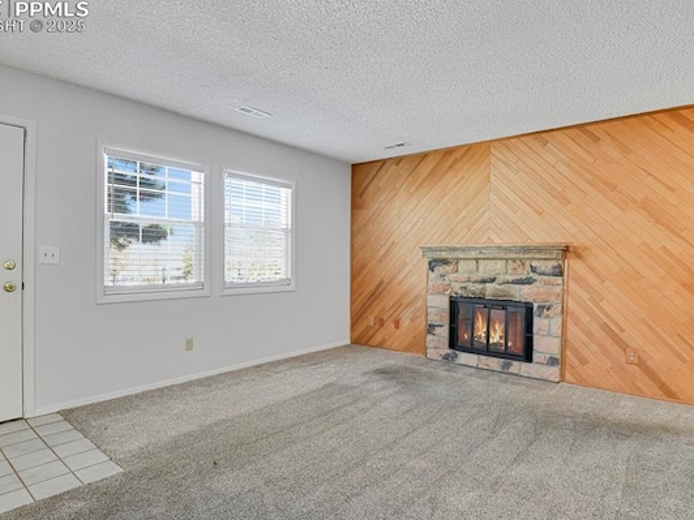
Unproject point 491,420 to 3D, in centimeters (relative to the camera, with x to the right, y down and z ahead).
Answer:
(107, 120, 313)

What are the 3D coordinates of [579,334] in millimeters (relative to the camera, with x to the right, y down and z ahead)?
(2289, 733, 4143)

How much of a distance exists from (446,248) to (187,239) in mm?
2849

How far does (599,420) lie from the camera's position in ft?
10.4

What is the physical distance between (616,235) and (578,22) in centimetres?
227

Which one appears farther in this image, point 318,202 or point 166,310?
point 318,202

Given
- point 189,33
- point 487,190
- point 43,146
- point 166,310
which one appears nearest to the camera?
point 189,33

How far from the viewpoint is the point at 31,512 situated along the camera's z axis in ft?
6.33

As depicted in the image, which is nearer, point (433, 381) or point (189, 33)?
point (189, 33)

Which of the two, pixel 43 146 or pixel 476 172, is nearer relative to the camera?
pixel 43 146

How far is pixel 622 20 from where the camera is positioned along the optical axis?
237cm

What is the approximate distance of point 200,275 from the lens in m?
4.20

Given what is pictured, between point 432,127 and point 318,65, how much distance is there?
5.47ft

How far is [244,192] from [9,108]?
6.92 ft

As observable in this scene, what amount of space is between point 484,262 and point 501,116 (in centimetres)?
158

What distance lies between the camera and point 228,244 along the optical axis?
4502 mm

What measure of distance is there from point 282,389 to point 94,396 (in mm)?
1533

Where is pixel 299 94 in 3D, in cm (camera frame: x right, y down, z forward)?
(-39, -136, 345)

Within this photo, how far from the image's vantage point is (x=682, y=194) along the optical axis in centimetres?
365

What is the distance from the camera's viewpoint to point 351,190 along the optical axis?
6001 mm

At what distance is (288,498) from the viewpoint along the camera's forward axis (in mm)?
2064

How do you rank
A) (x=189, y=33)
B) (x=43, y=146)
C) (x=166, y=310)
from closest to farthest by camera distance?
(x=189, y=33) < (x=43, y=146) < (x=166, y=310)

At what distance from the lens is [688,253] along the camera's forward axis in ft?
11.9
